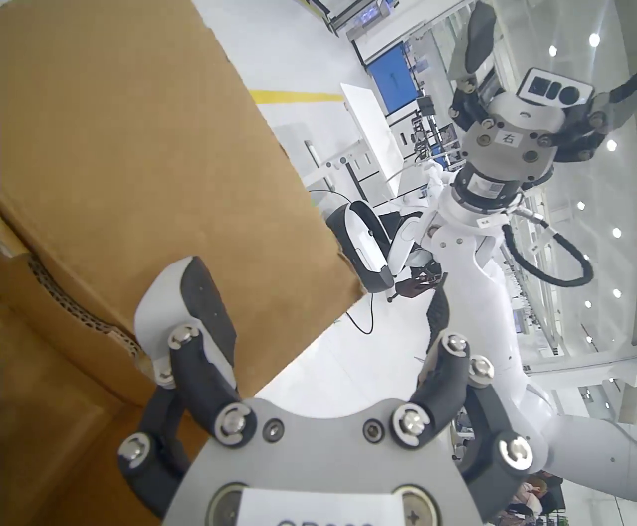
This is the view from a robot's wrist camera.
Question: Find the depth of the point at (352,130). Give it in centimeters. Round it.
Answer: 332 centimeters

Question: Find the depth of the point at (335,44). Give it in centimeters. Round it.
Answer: 410 centimeters

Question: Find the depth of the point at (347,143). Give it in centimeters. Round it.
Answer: 295 centimeters

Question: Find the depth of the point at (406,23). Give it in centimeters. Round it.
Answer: 481 centimeters

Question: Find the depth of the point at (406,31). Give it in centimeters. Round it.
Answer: 490 centimeters

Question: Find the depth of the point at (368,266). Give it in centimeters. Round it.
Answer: 167 centimeters

